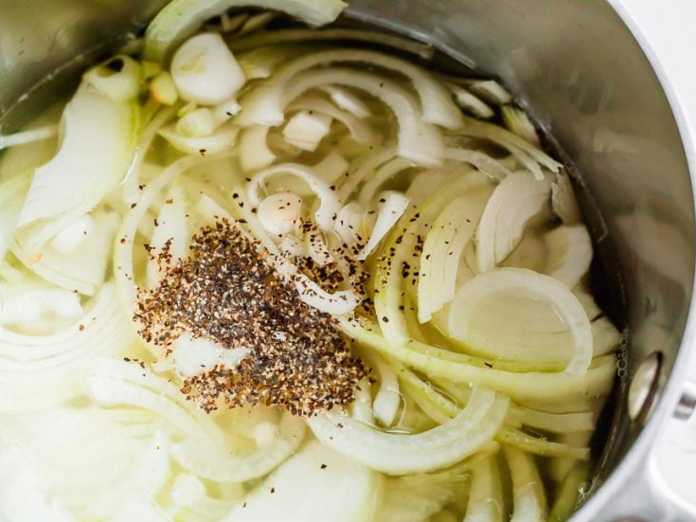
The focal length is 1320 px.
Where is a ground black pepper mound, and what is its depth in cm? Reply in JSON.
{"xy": [251, 322], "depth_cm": 31.5}
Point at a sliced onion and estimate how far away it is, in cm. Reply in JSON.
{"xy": [497, 377], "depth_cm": 30.9}
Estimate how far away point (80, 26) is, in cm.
35.0
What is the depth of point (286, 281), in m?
0.318
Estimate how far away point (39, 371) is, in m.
0.317
